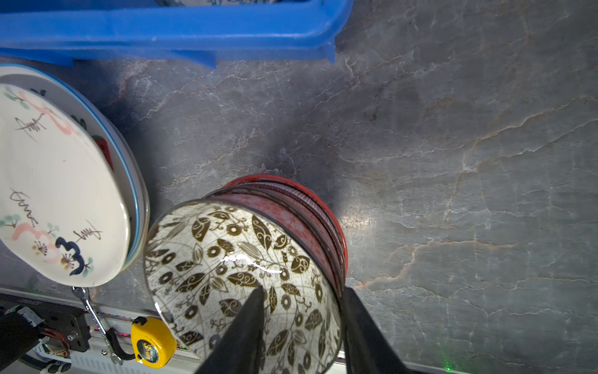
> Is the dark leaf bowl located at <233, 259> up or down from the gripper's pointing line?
down
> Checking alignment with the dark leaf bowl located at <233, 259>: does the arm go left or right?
left
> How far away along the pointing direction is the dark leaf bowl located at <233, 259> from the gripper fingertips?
5.7 centimeters
